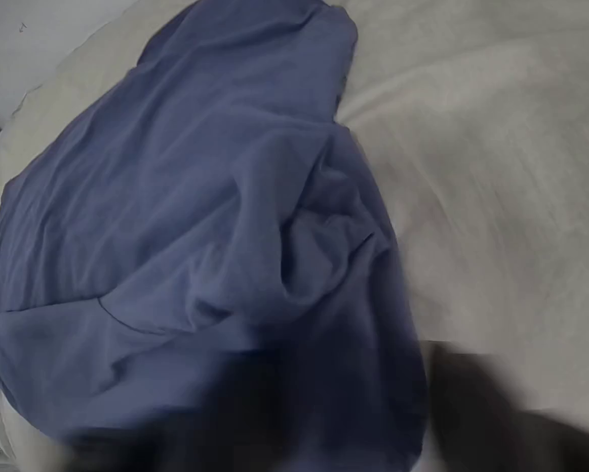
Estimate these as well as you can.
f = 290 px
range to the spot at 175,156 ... 0.232 metres
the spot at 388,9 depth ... 0.179 metres
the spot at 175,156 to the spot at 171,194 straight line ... 0.037 metres
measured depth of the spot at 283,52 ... 0.179 metres
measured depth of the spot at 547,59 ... 0.117 metres
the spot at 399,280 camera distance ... 0.140 metres
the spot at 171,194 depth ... 0.218 metres
